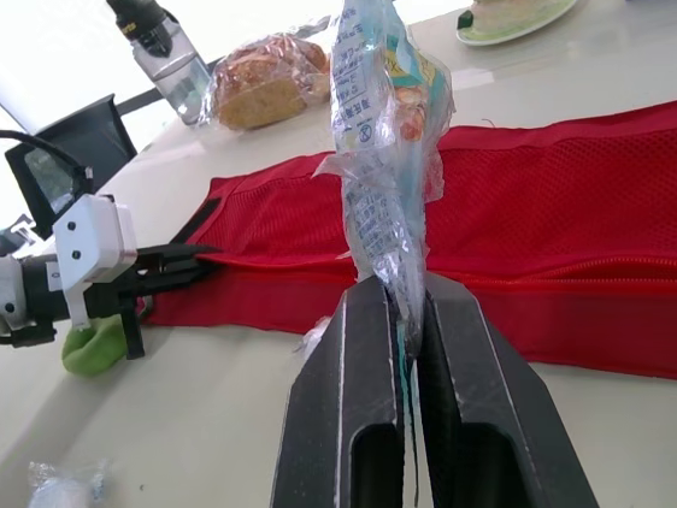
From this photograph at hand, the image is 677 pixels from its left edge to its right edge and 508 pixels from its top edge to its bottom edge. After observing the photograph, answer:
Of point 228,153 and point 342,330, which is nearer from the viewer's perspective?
point 342,330

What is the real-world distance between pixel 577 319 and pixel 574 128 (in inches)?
5.86

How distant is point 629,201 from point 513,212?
0.185 feet

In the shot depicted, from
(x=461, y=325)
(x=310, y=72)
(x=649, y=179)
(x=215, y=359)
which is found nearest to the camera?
(x=461, y=325)

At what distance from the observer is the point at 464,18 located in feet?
1.56

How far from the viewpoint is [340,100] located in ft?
0.34

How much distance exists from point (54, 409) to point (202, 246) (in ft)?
0.57

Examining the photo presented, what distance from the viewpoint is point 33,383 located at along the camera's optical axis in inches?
15.80

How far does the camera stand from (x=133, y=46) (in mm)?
667

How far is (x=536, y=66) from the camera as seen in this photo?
0.39 meters

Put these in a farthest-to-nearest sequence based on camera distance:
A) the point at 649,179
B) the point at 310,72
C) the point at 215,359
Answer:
1. the point at 310,72
2. the point at 215,359
3. the point at 649,179

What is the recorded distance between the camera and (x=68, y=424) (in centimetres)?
34.3

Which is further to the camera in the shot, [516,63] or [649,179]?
[516,63]

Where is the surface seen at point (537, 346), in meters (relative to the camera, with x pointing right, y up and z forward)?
(0.087, -0.040, 0.200)

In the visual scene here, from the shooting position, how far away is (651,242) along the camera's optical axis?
0.21 metres

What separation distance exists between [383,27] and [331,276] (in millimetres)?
202

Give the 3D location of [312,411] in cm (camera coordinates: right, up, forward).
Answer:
(-0.3, -2.1, 6.2)

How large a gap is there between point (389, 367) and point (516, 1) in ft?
1.49

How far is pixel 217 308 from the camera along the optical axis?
347mm

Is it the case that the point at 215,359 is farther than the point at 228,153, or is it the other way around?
the point at 228,153

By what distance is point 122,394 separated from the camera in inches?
13.35

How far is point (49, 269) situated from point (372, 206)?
0.32 m

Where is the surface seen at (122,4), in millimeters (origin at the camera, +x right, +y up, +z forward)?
(-293, 339, 636)
